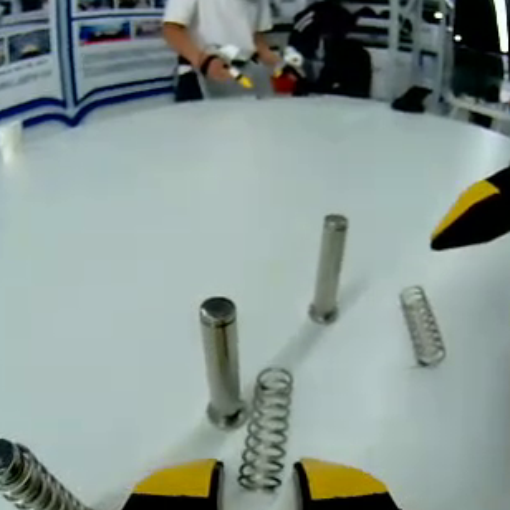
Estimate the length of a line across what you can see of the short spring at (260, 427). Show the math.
Actual span ≈ 1.7 cm
Opposite edges: (246, 425), (287, 432)
Apparent span = √((287 - 246)² + (432 - 425)²) = 42 px
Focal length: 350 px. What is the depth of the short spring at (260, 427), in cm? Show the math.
Distance = focal length · actual span / apparent span = 350 · 1.7 / 42 = 14.2 cm
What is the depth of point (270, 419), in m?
0.140
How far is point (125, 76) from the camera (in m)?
1.905
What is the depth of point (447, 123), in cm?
102.5
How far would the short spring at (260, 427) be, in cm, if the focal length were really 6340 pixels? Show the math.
Distance = focal length · actual span / apparent span = 6340 · 1.7 / 42 = 256.6 cm
